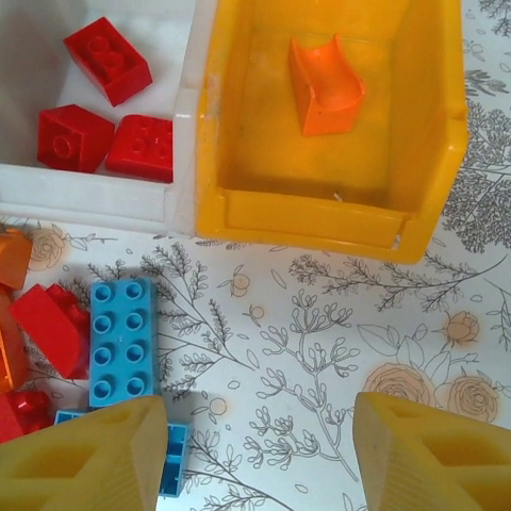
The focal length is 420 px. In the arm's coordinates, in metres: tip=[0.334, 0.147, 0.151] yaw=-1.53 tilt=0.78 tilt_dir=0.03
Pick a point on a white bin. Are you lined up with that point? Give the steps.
White bin: at (7, 69)
Going straight down, the gripper lands at: (257, 406)
Offset right in the image ~ -0.130 m
Offset up in the image ~ 0.172 m
Image right, in the arm's axes = (cos(yaw), sin(yaw)) = (cos(-1.53), sin(-1.53)) = (0.041, -0.999)
Image up, in the arm's axes = (-sin(yaw), cos(yaw)) = (0.999, 0.041)
Move = offset right * image right + offset up * image up = -0.130 * (0.041, -0.999) + 0.172 * (0.999, 0.041) = (0.166, 0.137) m
Goal = tip + move = (0.334, 0.147) + (0.166, 0.137) = (0.500, 0.284) m
Distance to move = sqrt(0.166**2 + 0.137**2) = 0.215 m
Lined up (within 0.02 m)? 0.215 >= 0.02, so no
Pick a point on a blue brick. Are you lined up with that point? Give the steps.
Blue brick: at (122, 361)
Going straight down, the gripper lands at: (257, 406)
Offset right in the image ~ -0.067 m
Offset up in the image ~ 0.024 m
Image right, in the arm's axes = (cos(yaw), sin(yaw)) = (cos(-1.53), sin(-1.53)) = (0.041, -0.999)
Image up, in the arm's axes = (-sin(yaw), cos(yaw)) = (0.999, 0.041)
Move = offset right * image right + offset up * image up = -0.067 * (0.041, -0.999) + 0.024 * (0.999, 0.041) = (0.021, 0.068) m
Goal = tip + move = (0.334, 0.147) + (0.021, 0.068) = (0.355, 0.215) m
Distance to move = sqrt(0.021**2 + 0.068**2) = 0.071 m
Lined up (within 0.02 m)? 0.071 >= 0.02, so no
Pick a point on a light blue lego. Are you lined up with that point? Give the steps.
Light blue lego: at (178, 431)
Going straight down, the gripper lands at: (257, 406)
Offset right in the image ~ -0.037 m
Offset up in the image ~ -0.010 m
Image right, in the arm's axes = (cos(yaw), sin(yaw)) = (cos(-1.53), sin(-1.53)) = (0.041, -0.999)
Image up, in the arm's axes = (-sin(yaw), cos(yaw)) = (0.999, 0.041)
Move = offset right * image right + offset up * image up = -0.037 * (0.041, -0.999) + (-0.010) * (0.999, 0.041) = (-0.012, 0.037) m
Goal = tip + move = (0.334, 0.147) + (-0.012, 0.037) = (0.322, 0.184) m
Distance to move = sqrt((-0.012)**2 + 0.037**2) = 0.039 m
Lined up (within 0.02 m)? 0.039 >= 0.02, so no
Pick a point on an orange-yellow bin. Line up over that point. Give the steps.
Orange-yellow bin: at (364, 191)
Going straight down, the gripper lands at: (257, 406)
Offset right in the image ~ 0.069 m
Offset up in the image ~ 0.125 m
Image right, in the arm's axes = (cos(yaw), sin(yaw)) = (cos(-1.53), sin(-1.53)) = (0.041, -0.999)
Image up, in the arm's axes = (-sin(yaw), cos(yaw)) = (0.999, 0.041)
Move = offset right * image right + offset up * image up = 0.069 * (0.041, -0.999) + 0.125 * (0.999, 0.041) = (0.128, -0.064) m
Goal = tip + move = (0.334, 0.147) + (0.128, -0.064) = (0.462, 0.083) m
Distance to move = sqrt(0.128**2 + (-0.064)**2) = 0.143 m
Lined up before the move (within 0.02 m)? 0.143 >= 0.02, so no
